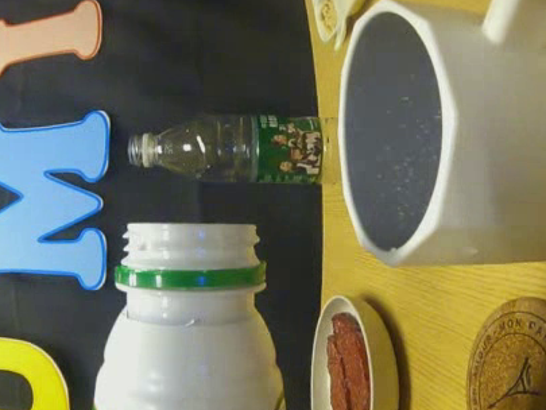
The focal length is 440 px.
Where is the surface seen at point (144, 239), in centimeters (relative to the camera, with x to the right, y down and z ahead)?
(-3.1, 0.9, 10.5)

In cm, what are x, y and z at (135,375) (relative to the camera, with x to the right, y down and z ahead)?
(-3.2, 4.6, 9.4)

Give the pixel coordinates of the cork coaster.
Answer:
(529, 383)

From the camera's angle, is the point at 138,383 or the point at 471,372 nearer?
the point at 138,383

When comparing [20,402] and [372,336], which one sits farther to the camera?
[20,402]

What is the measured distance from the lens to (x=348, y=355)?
0.367m

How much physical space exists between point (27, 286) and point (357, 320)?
63.6 cm

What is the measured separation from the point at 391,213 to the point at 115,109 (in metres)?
0.752

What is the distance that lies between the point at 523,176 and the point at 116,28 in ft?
2.871

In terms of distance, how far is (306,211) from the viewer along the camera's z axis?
75.3cm

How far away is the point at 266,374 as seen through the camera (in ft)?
0.344

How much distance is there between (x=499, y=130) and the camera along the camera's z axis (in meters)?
0.074

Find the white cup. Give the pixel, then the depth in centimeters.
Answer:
(504, 142), 7.4 centimeters

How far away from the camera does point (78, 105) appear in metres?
0.761

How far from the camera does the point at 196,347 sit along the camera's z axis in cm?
9.7

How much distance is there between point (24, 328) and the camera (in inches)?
27.75

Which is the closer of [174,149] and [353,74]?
[353,74]

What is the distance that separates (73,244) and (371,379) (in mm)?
618

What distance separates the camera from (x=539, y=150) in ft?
0.247
